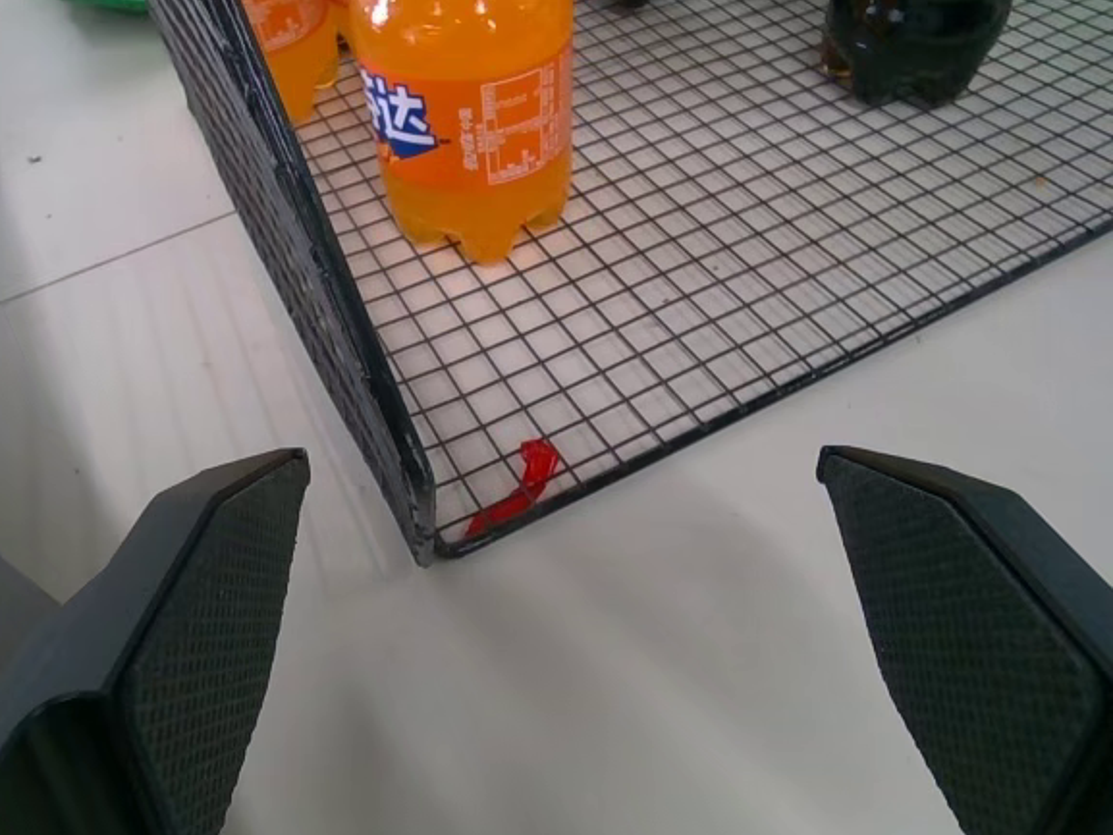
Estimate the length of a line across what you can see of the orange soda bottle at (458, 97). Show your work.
Actual span ~ 5.6 cm
Opposite edges: (367, 97), (570, 97)
Span in the image = 570 - 367 = 203 px
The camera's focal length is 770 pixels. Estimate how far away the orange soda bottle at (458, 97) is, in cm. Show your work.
Depth = focal length * actual span / span in the image = 770 * 5.6 / 203 = 21.2 cm
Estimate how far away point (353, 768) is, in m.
0.15
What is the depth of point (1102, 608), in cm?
6.2
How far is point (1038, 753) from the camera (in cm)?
6.3
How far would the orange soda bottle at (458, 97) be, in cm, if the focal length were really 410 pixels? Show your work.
Depth = focal length * actual span / span in the image = 410 * 5.6 / 203 = 11.3 cm
